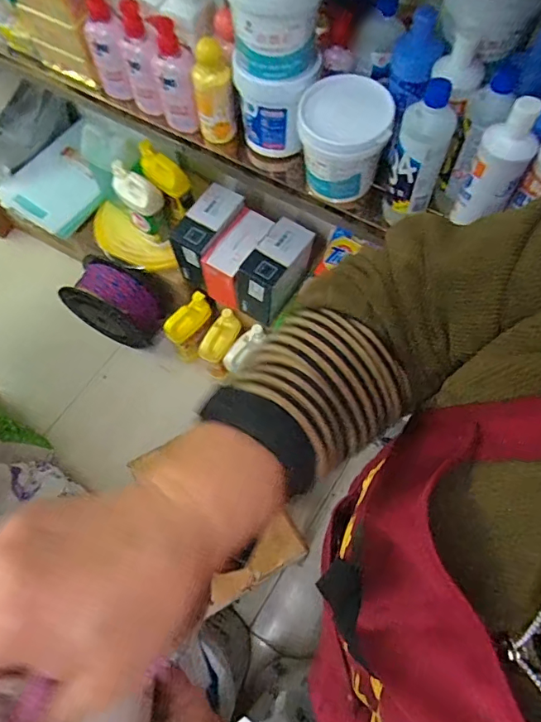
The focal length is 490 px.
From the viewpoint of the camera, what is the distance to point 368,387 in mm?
289

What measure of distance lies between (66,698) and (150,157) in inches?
46.57

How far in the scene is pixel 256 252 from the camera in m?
1.127

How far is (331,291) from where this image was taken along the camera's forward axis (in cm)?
30.8

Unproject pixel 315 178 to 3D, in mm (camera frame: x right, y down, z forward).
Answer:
(66, -267, 713)

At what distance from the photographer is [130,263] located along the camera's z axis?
132.4cm

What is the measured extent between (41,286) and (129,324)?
0.938m

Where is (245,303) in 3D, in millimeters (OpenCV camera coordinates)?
(-63, -144, 1220)

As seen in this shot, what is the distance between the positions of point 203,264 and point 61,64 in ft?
1.568

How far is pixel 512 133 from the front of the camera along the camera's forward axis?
530 millimetres

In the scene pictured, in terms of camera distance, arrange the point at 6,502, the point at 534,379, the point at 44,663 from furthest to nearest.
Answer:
the point at 6,502, the point at 534,379, the point at 44,663

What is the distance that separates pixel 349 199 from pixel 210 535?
619 millimetres

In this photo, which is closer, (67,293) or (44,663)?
(44,663)

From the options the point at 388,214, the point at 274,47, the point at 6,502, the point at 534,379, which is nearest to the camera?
the point at 534,379

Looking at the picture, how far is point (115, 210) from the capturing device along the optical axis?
1370 millimetres

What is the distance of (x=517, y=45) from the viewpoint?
0.607 metres

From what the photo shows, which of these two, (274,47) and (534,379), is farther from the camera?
(274,47)

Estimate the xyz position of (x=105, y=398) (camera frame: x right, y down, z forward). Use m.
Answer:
(-0.504, 0.115, 1.488)

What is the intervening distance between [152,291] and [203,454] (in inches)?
46.70

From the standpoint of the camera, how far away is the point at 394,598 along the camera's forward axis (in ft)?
0.832

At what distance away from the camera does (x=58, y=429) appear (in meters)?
1.465

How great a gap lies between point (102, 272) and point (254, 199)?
0.457m

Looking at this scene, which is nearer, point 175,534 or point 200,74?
point 175,534
